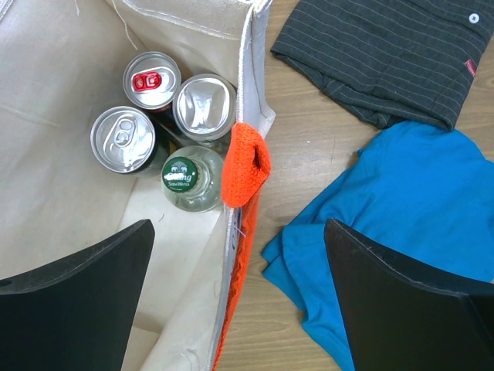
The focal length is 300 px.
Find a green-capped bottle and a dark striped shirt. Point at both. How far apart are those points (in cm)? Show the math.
Green-capped bottle: pixel (183, 177), depth ~ 22.6 cm
Dark striped shirt: pixel (385, 62), depth ~ 37.8 cm
Gap across the image ~ 26.6 cm
Depth gap = 37.8 - 22.6 = 15.2 cm
Total distance = sqrt(gap across the image**2 + depth gap**2) = sqrt(26.6**2 + 15.2**2) = 30.6 cm
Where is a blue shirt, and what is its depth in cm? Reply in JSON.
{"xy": [401, 202], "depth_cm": 36.5}
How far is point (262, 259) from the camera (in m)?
0.393
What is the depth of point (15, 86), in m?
0.195
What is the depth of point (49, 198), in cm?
26.9
